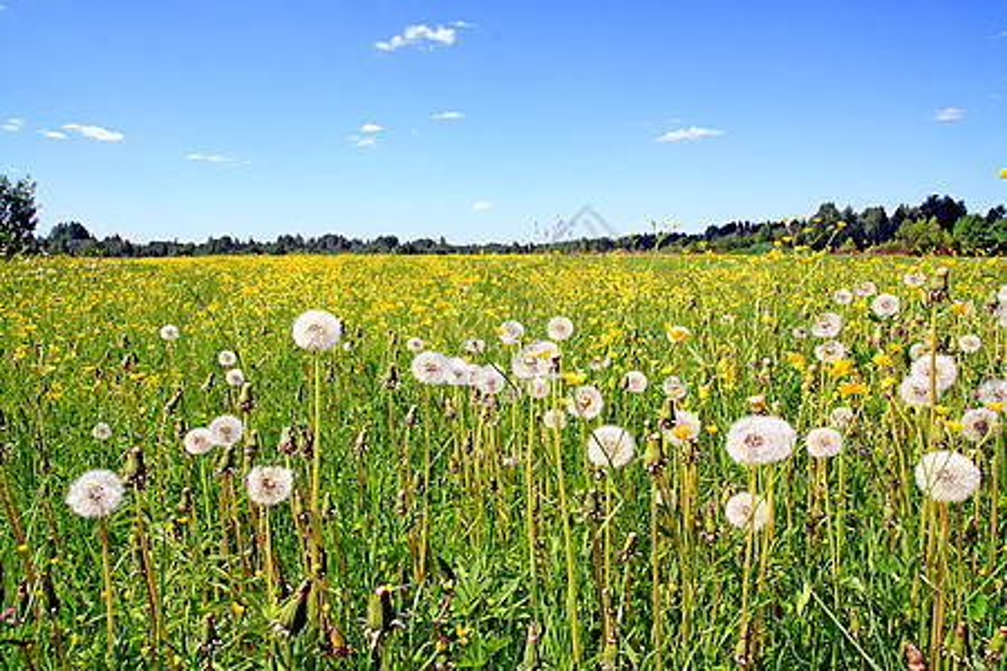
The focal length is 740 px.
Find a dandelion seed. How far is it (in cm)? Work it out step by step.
Position in the image: (759, 439)
Opposite edges: (728, 443), (795, 437)
Size in the image = sqrt((795 - 728)^2 + (443 - 437)^2) = 67 px
Actual size: about 4.5 cm
Distance from the camera = focal length * actual size / size in the image = 740 * 4.5 / 67 = 49.7 cm
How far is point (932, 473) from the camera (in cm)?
50.2
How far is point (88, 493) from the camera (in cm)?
52.5
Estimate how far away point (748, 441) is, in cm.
49.6
